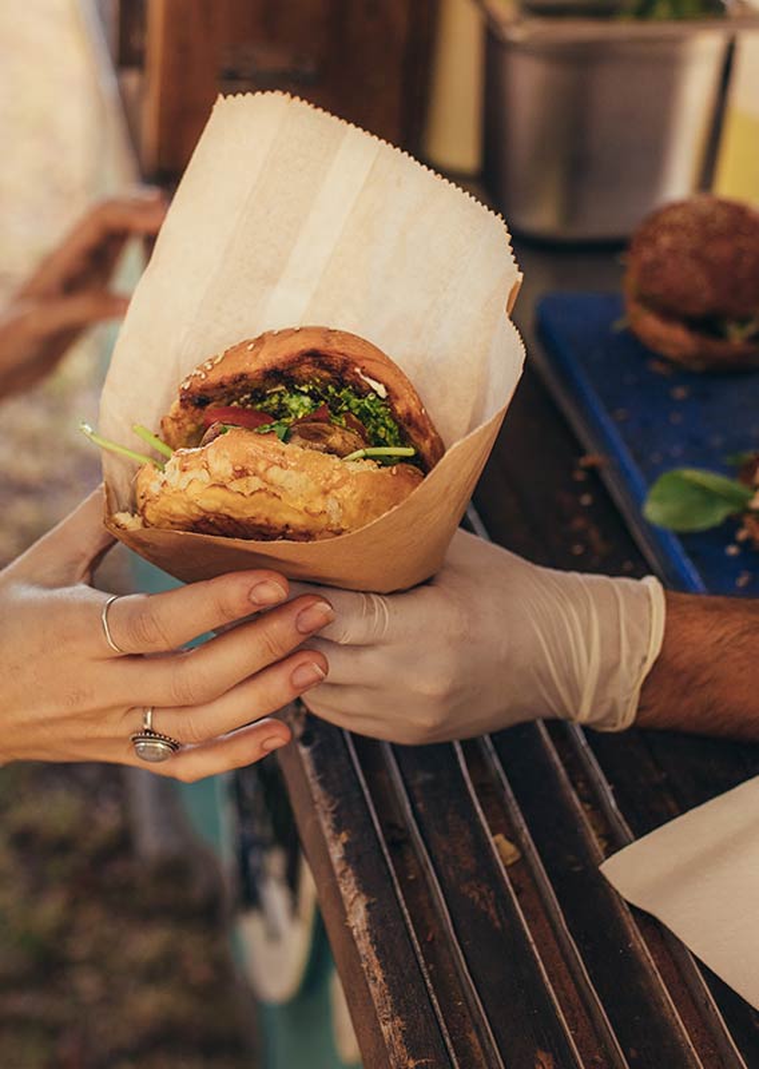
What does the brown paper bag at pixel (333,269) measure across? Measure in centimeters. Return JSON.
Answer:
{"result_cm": 16}
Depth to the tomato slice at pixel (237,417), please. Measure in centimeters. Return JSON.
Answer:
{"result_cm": 68}
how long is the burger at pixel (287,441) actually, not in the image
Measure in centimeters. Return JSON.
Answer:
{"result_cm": 11}
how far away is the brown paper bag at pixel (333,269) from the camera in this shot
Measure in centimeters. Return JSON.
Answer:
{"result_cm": 73}
